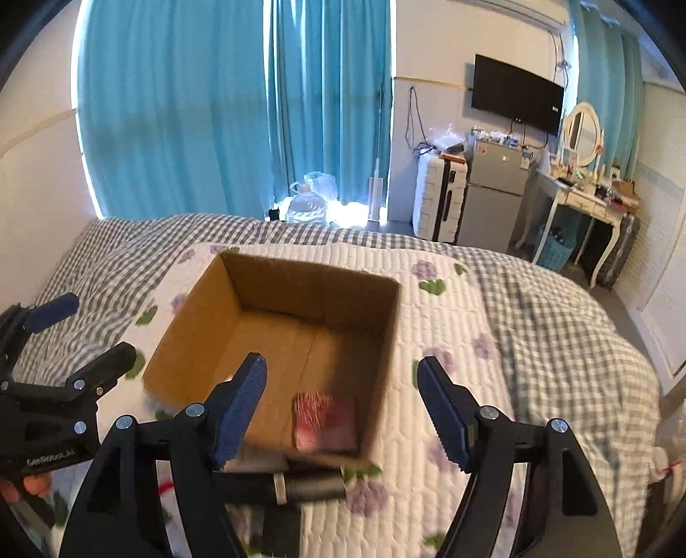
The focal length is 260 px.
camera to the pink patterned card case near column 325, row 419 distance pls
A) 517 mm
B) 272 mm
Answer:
B) 272 mm
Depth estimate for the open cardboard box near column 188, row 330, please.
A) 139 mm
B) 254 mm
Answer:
B) 254 mm
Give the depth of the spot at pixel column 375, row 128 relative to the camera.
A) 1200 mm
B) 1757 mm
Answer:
B) 1757 mm
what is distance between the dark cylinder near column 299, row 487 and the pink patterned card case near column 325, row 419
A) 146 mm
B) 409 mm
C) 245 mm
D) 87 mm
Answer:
D) 87 mm
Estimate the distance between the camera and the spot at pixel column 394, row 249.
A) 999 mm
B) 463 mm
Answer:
B) 463 mm
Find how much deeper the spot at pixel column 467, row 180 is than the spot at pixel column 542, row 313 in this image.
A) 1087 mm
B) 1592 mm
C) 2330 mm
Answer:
A) 1087 mm
